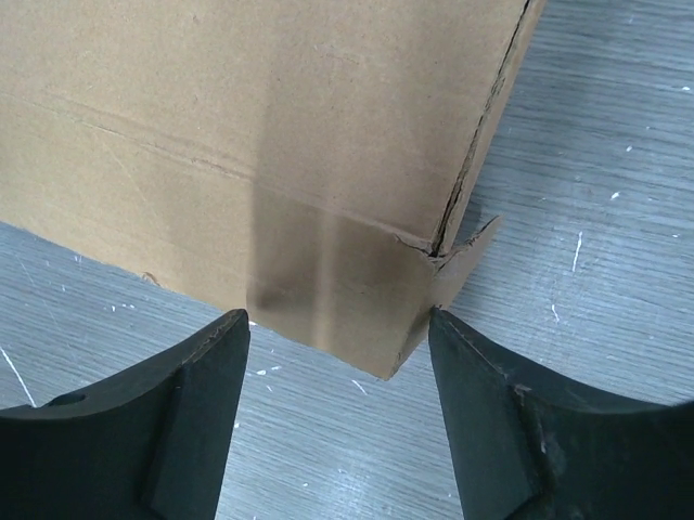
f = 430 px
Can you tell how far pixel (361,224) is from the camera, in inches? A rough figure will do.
Approximately 5 in.

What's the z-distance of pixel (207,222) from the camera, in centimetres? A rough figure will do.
It's roughly 14 cm from the lens.

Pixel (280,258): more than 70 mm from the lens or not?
Yes

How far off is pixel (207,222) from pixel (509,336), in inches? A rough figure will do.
Roughly 5 in in a straight line.

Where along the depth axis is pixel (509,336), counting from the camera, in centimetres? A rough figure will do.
The camera is 18 cm from pixel (509,336).

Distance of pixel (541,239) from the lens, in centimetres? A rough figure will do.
Roughly 17 cm from the viewpoint.

